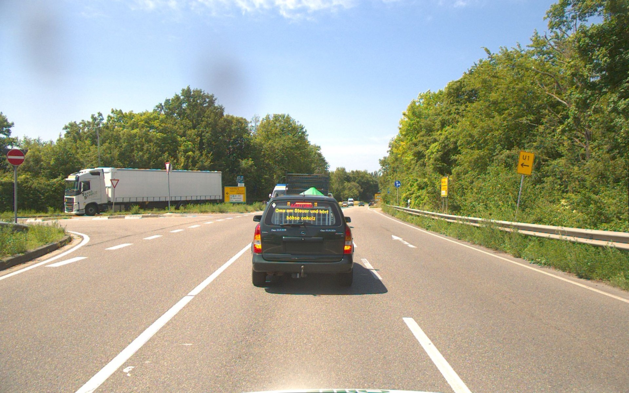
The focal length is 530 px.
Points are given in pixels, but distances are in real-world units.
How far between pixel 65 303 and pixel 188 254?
18.2ft

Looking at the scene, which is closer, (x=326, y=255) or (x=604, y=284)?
(x=326, y=255)

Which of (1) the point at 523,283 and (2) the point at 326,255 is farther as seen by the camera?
(1) the point at 523,283

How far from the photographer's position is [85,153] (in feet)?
176

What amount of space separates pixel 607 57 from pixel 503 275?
252 inches

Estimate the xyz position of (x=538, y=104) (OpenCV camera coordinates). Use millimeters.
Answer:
(9953, -3853, 24087)

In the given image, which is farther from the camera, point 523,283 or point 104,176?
point 104,176

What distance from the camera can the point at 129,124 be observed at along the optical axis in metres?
61.6

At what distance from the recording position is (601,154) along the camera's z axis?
1841 centimetres

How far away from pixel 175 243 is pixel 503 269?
8959mm

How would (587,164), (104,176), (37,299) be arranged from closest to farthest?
(37,299)
(587,164)
(104,176)

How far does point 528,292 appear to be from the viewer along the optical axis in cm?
827

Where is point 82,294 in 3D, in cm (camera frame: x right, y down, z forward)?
(-344, 140, 766)

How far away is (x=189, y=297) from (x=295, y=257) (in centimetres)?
162

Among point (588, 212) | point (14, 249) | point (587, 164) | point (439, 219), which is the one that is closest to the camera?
point (14, 249)

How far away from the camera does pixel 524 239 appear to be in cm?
1378

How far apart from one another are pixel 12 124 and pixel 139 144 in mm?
12963

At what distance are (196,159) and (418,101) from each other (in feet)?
89.2

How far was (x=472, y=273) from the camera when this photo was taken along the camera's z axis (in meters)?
10.3

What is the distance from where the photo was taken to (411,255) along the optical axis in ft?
43.7

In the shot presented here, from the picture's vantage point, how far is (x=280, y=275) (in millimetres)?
8222

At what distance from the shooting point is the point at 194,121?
235ft

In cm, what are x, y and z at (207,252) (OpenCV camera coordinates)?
(-276, 140, 1304)
